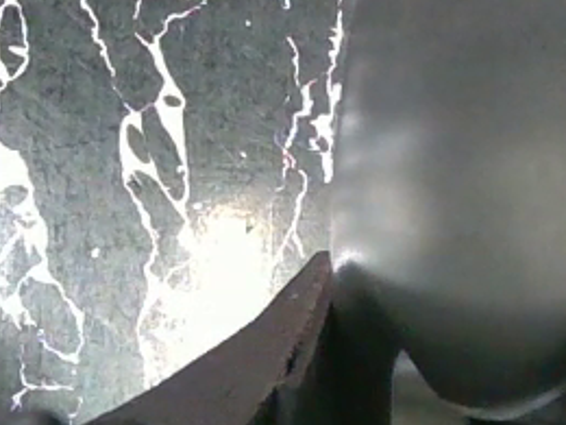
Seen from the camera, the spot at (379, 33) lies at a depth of 10cm.
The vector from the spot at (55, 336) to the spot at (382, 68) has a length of 20cm.
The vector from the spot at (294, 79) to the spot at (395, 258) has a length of 24cm.
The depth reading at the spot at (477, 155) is 8cm.
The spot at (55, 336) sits 28cm from the camera.
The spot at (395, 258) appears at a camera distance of 10cm.
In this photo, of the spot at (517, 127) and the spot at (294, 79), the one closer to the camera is the spot at (517, 127).
